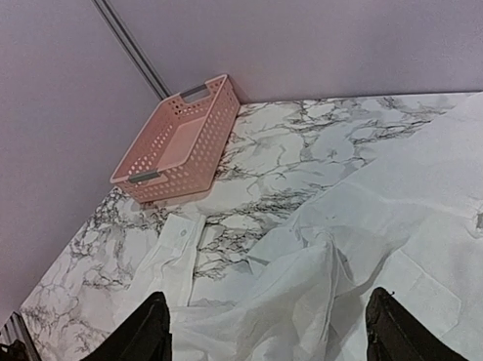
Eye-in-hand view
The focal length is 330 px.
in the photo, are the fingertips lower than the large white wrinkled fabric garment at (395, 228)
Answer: Yes
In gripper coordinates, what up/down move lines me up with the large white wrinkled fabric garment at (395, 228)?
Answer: 15.2 cm down
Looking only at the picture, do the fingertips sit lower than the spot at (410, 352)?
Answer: No
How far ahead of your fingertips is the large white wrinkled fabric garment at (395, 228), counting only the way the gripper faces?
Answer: About 20.9 cm
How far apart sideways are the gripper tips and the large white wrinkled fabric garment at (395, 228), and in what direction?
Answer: 14.9 cm to the right
